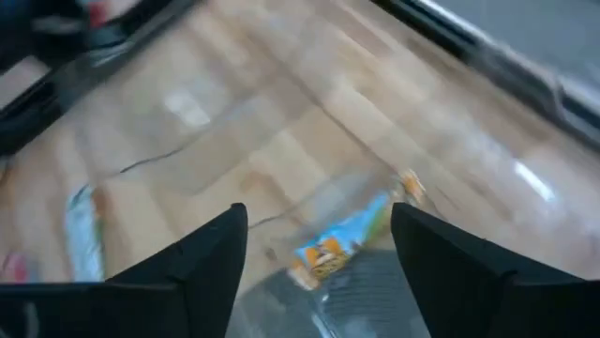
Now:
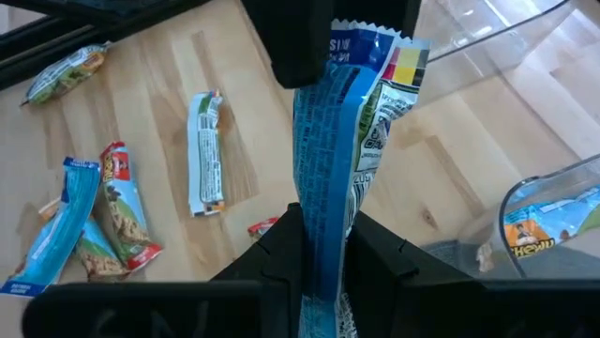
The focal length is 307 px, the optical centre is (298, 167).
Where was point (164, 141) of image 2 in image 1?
[58, 234]
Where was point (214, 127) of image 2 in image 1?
[87, 215]
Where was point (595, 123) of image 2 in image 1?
[395, 127]
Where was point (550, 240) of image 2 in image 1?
[343, 253]
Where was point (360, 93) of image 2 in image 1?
out of view
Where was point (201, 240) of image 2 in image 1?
hidden
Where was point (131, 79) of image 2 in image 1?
[28, 184]
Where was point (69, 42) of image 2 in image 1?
out of view
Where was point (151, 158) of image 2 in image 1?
[48, 253]
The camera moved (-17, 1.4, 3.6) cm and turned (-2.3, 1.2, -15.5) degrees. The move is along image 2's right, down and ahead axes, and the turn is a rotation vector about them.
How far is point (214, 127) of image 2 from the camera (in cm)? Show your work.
Match in image 1: (87, 215)
Lens distortion: small
With the camera's turn undone = (87, 215) rotated by (2.3, -1.2, 15.5) degrees = (74, 144)
Shift in x = 74 − 214 = -140 px
Pixels from centre = 74 − 298 = -224 px
Depth = (focal length × move right − pixels from centre × move ahead) / shift = (307 × (-17) − (-224) × 3.6) / (-140) = (-5219 − (-806.4)) / (-140) = -4412.6 / (-140) = 31.5 cm
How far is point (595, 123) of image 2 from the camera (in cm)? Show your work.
Match in image 1: (395, 127)
Lens distortion: small
With the camera's turn undone = (395, 127) rotated by (2.3, -1.2, 15.5) degrees = (397, 141)
Shift in x = 397 − 595 = -198 px
Pixels from centre = 397 − 298 = 99 px
Depth = (focal length × move right − pixels from centre × move ahead) / shift = (307 × (-17) − 99 × 3.6) / (-198) = (-5219 − 356.4) / (-198) = -5575.4 / (-198) = 28.2 cm
